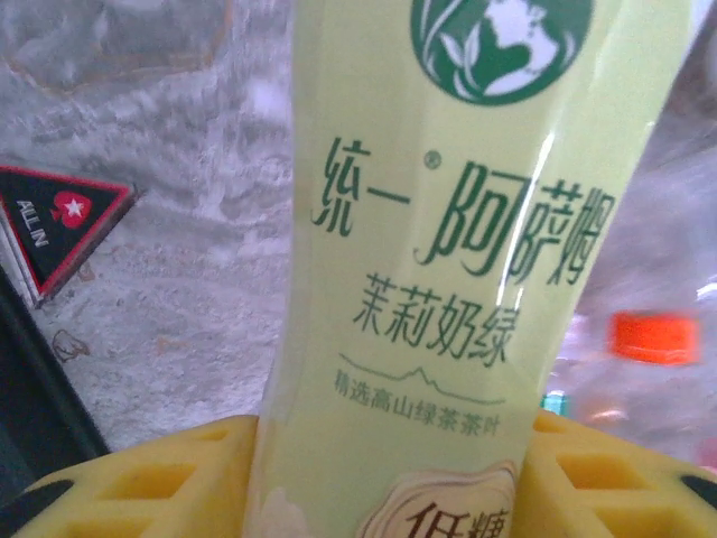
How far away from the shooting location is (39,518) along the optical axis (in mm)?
55

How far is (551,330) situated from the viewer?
6.2 centimetres

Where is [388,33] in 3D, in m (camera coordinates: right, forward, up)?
(0.003, 0.049, 0.027)

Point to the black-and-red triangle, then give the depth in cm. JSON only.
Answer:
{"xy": [62, 219], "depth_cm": 18.4}

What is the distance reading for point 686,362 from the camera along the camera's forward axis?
0.177 meters

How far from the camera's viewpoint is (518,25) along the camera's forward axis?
0.048 m

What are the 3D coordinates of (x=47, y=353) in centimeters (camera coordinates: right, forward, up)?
(-13.7, 18.9, -3.6)

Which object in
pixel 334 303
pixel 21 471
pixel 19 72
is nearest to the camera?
pixel 334 303

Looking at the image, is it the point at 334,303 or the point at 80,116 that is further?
the point at 80,116

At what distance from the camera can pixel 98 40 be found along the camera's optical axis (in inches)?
7.35

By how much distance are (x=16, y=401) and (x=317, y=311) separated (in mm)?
172

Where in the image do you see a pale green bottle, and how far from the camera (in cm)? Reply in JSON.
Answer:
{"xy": [448, 280], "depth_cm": 5.4}

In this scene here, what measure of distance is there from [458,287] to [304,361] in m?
0.024

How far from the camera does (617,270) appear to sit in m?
0.215

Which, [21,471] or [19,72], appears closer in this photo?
[21,471]

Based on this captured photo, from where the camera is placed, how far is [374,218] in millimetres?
54

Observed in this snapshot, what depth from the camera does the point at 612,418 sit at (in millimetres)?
220

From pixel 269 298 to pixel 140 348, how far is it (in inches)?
2.42

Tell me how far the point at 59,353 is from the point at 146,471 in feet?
0.516
